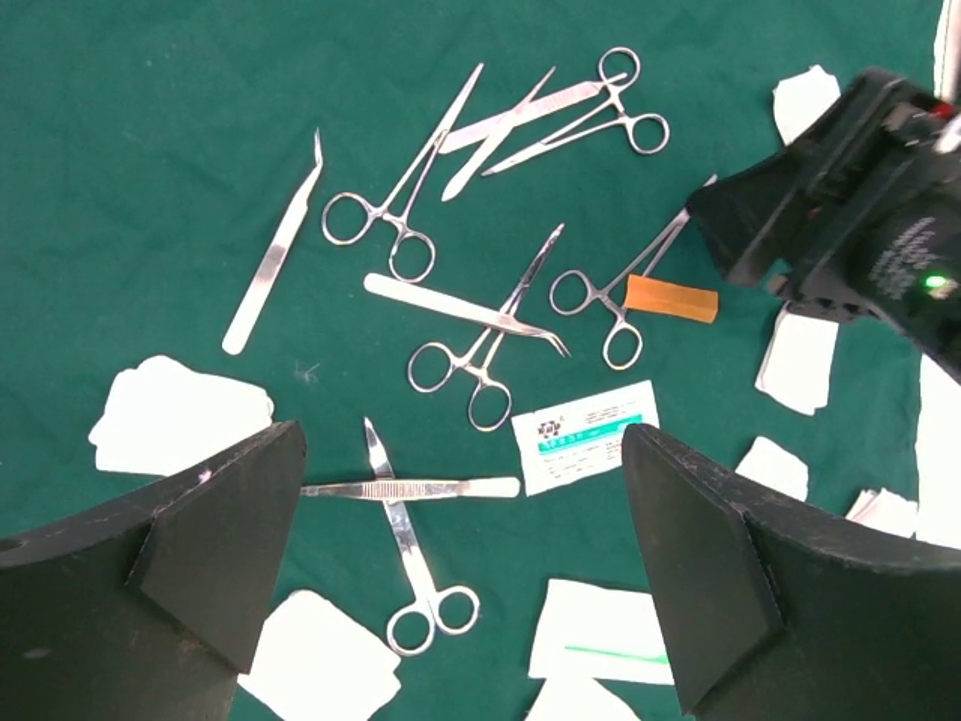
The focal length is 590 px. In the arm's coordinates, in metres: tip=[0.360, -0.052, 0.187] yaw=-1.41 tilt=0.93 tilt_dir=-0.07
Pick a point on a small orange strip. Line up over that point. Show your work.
Small orange strip: at (655, 296)
Going straight down, the gripper lands at: (379, 401)
Gap right in the picture ~ 0.168 m
Gap up in the picture ~ 0.062 m
Picture right, in the arm's axes = (cos(yaw), sin(yaw)) = (cos(-1.41), sin(-1.41)) = (0.160, -0.987)
Picture up, in the arm's axes = (-sin(yaw), cos(yaw)) = (0.987, 0.160)
Move = gap right * picture right + gap up * picture up = 0.168 * (0.160, -0.987) + 0.062 * (0.987, 0.160) = (0.088, -0.156) m
New position = tip + move = (0.360, -0.052) + (0.088, -0.156) = (0.448, -0.208) m
Distance to move = sqrt(0.088**2 + (-0.156)**2) = 0.179 m
Lined up to begin with (within 0.02 m)? 0.179 >= 0.02, so no
